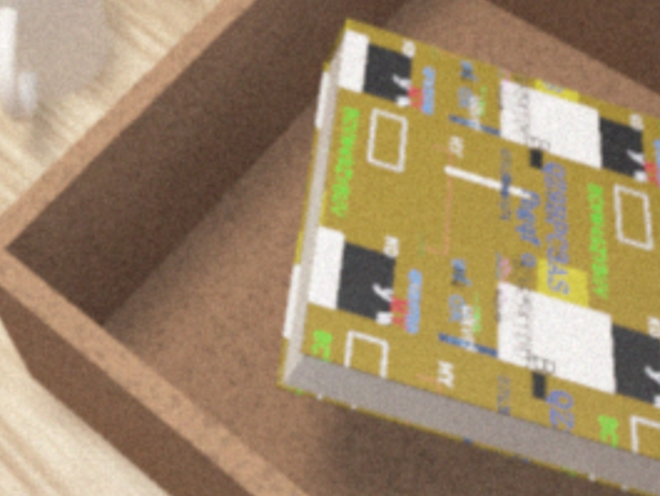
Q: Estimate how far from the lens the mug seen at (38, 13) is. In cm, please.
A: 46.1 cm
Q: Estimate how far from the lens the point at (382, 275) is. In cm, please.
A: 35.5 cm
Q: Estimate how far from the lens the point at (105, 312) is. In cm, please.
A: 45.6 cm
